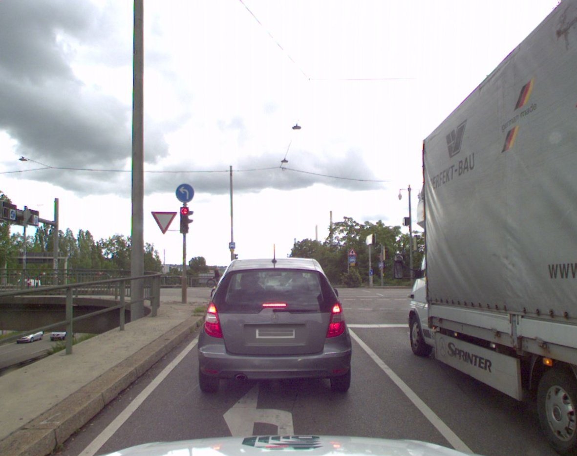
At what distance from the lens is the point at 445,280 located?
18.3 ft

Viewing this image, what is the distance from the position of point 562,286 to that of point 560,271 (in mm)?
118

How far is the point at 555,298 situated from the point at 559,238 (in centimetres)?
42

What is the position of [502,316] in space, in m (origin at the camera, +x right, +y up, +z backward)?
(1.91, -0.79, -4.24)

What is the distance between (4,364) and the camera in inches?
1574

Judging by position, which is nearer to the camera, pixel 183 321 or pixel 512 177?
pixel 512 177

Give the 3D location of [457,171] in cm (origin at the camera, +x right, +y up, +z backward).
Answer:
(180, 59, -518)

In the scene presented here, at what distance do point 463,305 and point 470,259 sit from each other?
600mm

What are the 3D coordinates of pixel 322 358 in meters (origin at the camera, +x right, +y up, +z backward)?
(0.36, -1.40, -5.04)

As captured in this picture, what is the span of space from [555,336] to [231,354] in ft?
10.2

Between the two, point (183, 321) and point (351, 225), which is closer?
point (183, 321)

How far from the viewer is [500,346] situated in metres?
4.44

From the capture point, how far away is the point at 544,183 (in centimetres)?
359

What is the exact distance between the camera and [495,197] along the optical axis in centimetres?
433

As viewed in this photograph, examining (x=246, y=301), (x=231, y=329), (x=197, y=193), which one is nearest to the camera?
(x=231, y=329)

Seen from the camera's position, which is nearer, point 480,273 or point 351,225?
point 480,273

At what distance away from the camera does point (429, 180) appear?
621 centimetres

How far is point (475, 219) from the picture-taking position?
182 inches

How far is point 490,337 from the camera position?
4.50 meters

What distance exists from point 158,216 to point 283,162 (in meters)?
19.2

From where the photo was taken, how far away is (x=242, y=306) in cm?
519

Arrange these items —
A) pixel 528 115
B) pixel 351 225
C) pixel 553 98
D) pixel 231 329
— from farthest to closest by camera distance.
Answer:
pixel 351 225
pixel 231 329
pixel 528 115
pixel 553 98

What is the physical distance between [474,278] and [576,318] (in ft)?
5.33
